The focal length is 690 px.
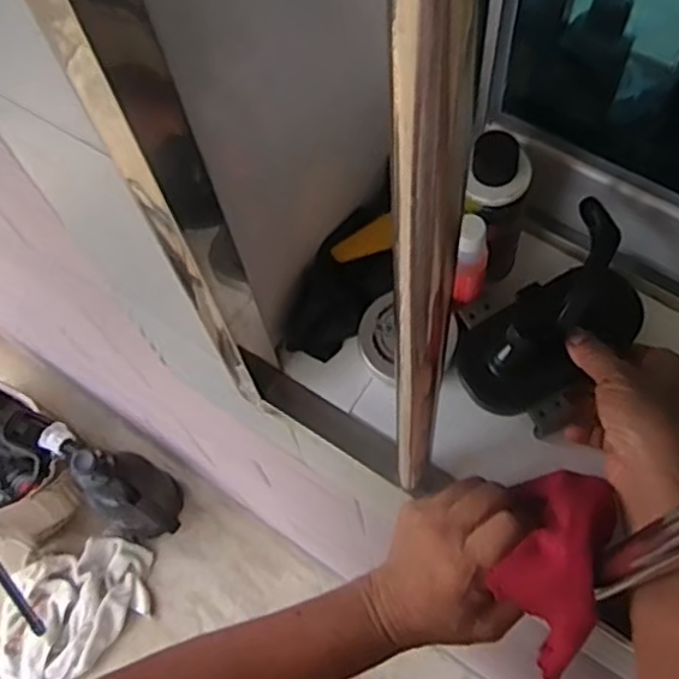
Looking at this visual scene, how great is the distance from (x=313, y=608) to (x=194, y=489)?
3.478 feet

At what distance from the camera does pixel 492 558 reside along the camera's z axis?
0.371 meters

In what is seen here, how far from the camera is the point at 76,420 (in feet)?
4.948

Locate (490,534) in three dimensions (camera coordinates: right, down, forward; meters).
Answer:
(0.084, 0.108, 0.379)

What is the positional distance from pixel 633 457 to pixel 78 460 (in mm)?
946

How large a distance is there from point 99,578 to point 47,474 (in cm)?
22.7

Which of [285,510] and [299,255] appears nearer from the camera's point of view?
[299,255]

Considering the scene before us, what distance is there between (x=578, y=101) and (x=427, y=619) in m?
0.392

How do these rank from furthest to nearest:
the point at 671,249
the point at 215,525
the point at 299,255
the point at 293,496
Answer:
the point at 215,525
the point at 293,496
the point at 299,255
the point at 671,249

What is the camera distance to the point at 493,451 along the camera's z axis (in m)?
0.459

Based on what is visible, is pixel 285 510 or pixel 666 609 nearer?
pixel 666 609

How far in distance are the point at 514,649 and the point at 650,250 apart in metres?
0.941

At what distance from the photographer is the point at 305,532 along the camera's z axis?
115.8 cm

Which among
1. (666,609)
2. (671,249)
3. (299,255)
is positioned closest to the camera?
(666,609)

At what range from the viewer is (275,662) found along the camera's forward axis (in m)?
0.400

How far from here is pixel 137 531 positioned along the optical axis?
1.353 m

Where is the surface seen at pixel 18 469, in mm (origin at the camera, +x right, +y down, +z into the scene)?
(-599, 244, 1360)

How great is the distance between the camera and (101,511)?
1245 millimetres

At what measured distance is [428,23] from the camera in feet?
0.457

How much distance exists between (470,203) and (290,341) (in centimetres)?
16.0

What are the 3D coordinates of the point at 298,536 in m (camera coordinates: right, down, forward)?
(-0.066, 0.328, 1.166)

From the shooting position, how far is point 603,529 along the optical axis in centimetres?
35.6

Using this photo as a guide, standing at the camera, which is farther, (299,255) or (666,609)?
(299,255)
